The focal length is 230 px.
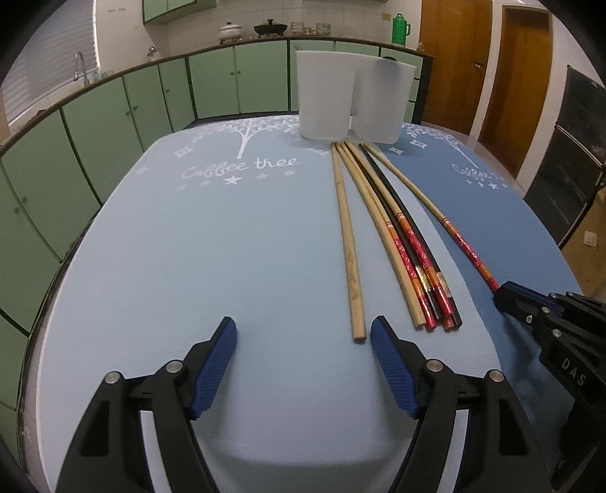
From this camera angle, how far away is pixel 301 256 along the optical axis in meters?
0.154

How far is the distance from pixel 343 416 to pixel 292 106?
7.110 feet

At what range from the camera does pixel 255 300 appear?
0.133 meters

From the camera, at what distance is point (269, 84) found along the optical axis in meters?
1.569

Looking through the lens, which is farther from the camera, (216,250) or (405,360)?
(216,250)

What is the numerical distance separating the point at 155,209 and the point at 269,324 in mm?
164

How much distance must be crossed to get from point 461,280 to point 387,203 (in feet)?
0.295

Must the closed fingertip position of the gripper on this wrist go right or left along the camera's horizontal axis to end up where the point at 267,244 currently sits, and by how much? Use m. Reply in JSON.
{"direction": "left", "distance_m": 0.024}

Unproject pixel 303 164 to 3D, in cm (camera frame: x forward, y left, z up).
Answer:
(23.1, 0.0, 9.8)

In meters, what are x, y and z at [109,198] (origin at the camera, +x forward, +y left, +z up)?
(0.210, 0.245, 0.075)

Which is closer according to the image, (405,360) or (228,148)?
(405,360)

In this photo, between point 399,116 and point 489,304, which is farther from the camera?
point 399,116

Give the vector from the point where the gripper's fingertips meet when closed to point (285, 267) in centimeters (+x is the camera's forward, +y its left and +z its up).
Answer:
(1.8, 1.1, 2.9)

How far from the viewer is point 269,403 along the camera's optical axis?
9.7 cm

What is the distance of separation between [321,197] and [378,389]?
6.03 inches

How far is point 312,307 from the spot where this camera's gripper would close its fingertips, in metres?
0.008

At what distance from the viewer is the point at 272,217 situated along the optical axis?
7.02 inches

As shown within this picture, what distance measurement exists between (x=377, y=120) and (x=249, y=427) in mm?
332

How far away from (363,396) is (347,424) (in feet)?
0.055

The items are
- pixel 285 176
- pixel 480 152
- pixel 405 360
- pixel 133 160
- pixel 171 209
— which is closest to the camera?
pixel 405 360

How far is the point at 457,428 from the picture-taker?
0.079 metres

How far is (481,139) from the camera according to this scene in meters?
1.893

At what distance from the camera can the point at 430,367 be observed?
69 millimetres

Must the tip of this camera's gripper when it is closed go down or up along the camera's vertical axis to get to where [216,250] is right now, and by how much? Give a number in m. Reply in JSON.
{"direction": "up", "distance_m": 0.040}

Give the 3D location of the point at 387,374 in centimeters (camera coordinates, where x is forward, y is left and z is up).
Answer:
(8.9, -3.7, -5.1)

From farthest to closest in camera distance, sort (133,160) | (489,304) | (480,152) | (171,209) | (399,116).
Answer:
(480,152), (133,160), (399,116), (171,209), (489,304)

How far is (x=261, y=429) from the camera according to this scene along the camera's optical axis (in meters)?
0.088
